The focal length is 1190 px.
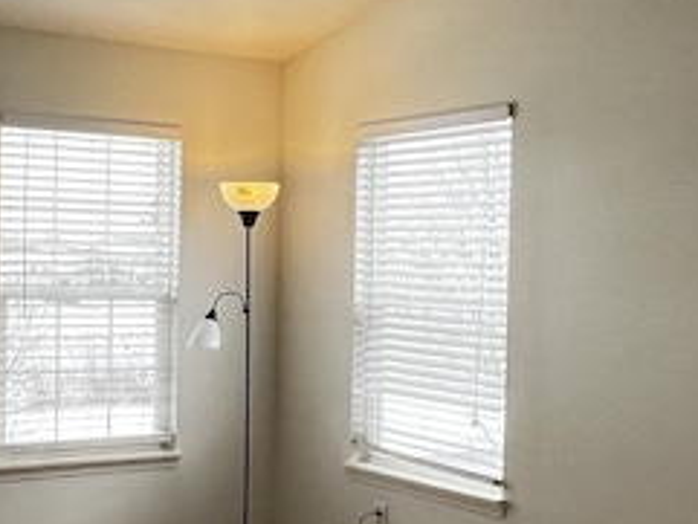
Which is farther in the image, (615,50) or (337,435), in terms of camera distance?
(337,435)

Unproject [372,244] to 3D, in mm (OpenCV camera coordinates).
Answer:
(84, -69, 4848)

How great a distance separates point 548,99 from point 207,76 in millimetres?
1611

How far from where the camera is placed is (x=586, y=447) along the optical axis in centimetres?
401

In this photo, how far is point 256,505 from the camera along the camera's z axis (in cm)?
532

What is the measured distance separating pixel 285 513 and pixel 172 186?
154cm

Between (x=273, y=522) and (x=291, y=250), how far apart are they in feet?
4.04

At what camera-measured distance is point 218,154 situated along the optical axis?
5165mm

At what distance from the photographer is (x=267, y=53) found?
5249 millimetres

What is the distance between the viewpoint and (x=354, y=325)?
491 centimetres

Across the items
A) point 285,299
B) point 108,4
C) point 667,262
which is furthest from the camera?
point 285,299

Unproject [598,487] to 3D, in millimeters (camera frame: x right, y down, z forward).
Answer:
(783, 725, 3972)

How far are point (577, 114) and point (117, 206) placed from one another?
74.5 inches

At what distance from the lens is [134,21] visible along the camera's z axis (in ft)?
15.4

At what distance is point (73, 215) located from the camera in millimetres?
4745

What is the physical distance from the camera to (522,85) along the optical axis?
13.9 ft

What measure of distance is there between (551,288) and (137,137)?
1.83m

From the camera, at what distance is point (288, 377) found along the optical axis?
529 centimetres

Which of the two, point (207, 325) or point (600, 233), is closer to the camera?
point (600, 233)

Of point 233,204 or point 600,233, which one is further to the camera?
point 233,204

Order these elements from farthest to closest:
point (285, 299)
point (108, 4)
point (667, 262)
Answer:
point (285, 299) → point (108, 4) → point (667, 262)

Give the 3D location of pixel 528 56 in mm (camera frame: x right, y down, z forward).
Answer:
(596, -699, 4226)

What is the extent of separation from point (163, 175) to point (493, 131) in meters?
1.44
